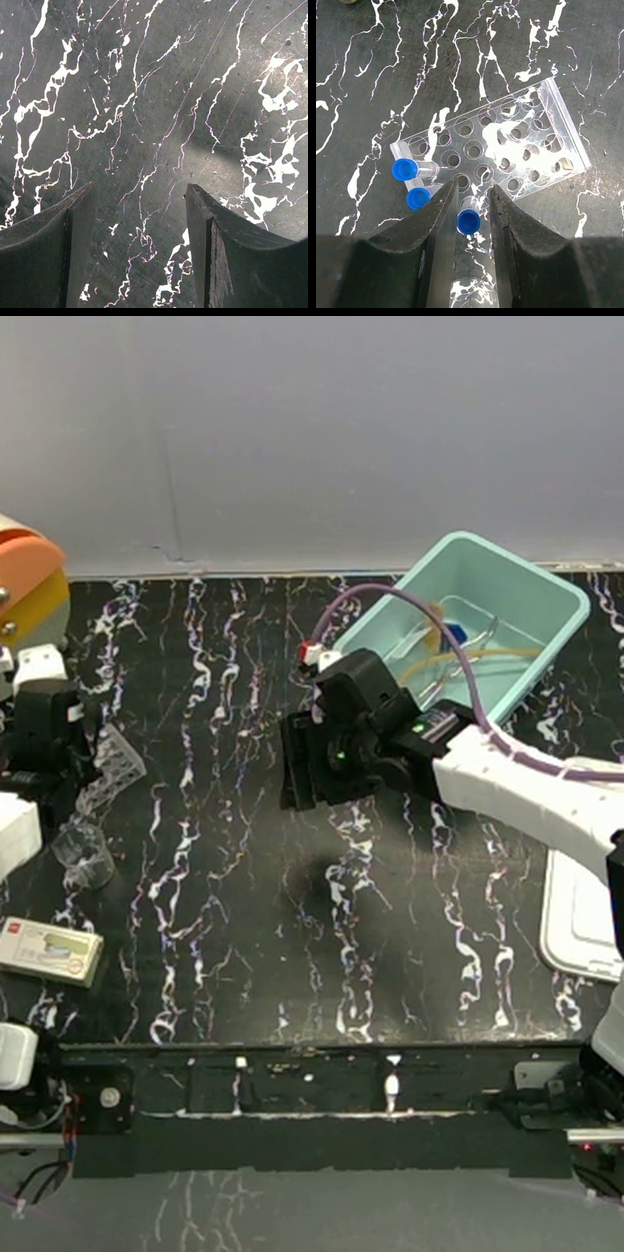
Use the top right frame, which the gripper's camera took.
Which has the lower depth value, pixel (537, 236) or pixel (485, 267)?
pixel (537, 236)
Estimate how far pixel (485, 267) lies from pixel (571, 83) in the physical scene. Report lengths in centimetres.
17.5 centimetres
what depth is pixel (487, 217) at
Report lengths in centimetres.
23.7 centimetres
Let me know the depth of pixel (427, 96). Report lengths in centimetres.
24.6 centimetres
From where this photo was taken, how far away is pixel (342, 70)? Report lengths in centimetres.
25.1 centimetres
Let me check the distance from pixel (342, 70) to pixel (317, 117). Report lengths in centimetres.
4.8 centimetres
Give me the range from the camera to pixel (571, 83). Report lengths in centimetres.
24.0 centimetres
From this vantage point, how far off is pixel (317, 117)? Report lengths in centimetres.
25.0 centimetres
